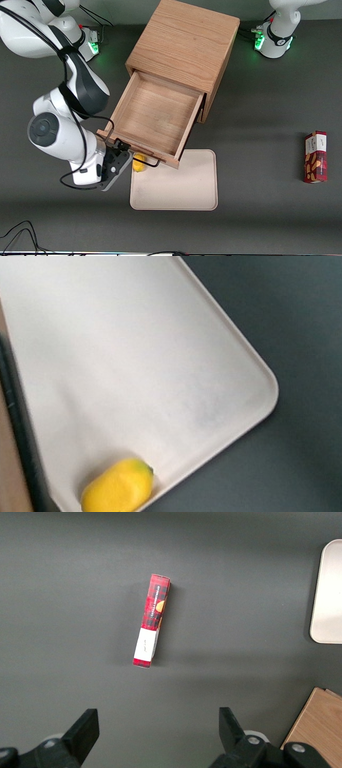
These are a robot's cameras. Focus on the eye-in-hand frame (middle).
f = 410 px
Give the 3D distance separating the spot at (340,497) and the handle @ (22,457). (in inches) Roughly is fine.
14 in

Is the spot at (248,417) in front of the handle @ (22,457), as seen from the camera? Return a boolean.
False

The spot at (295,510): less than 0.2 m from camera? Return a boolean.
False

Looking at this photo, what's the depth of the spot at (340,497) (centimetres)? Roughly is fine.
43 cm

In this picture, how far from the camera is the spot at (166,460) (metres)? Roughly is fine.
0.44 m

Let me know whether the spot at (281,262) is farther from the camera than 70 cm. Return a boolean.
False

